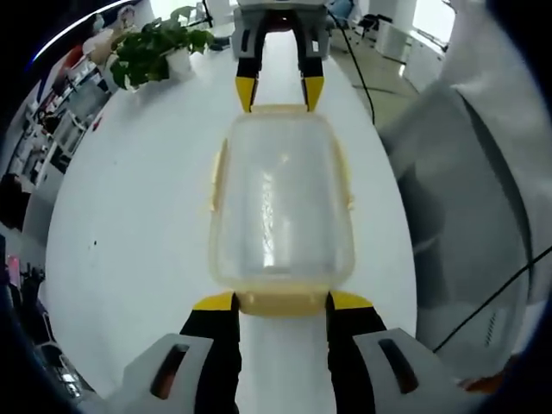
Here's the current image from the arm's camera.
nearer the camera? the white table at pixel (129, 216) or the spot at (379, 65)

The white table at pixel (129, 216) is closest.

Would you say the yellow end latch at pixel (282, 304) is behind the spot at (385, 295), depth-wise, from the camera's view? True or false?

False.

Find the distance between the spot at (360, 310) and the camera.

About 7.5 cm.

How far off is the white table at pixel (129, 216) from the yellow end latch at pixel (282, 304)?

About 32.0 cm apart.

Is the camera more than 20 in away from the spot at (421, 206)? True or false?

False.

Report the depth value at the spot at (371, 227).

I'd say 23.0 cm.

